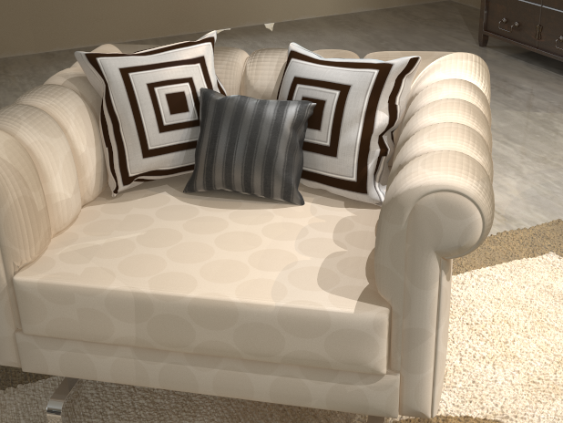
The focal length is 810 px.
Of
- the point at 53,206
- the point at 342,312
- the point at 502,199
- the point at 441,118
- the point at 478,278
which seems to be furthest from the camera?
the point at 502,199

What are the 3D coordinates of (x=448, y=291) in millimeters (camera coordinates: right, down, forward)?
(231, 110, 1124)

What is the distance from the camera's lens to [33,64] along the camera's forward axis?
366 cm

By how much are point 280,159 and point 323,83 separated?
6.3 inches

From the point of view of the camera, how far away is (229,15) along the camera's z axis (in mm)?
4132

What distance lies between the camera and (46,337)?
129 centimetres

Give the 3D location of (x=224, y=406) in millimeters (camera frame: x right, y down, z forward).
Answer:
(-103, 351, 1462)

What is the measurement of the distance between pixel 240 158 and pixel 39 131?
337mm

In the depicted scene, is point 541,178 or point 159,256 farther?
point 541,178

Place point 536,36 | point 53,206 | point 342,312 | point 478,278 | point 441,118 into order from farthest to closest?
point 536,36
point 478,278
point 53,206
point 441,118
point 342,312

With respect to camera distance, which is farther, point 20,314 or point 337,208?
point 337,208

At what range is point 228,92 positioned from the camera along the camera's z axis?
1597mm

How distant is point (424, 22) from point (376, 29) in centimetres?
29

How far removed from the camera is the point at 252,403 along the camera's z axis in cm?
146

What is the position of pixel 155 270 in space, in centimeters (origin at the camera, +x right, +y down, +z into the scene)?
(-20, 9, 124)

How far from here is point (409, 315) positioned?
1133 mm

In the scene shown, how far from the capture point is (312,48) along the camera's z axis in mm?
3744

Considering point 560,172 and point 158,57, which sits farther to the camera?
point 560,172

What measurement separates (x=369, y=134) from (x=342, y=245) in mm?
219

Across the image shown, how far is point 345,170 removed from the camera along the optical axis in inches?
55.3

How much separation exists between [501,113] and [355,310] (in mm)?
1914

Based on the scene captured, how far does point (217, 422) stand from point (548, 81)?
2281mm

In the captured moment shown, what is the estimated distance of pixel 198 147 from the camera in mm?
1442
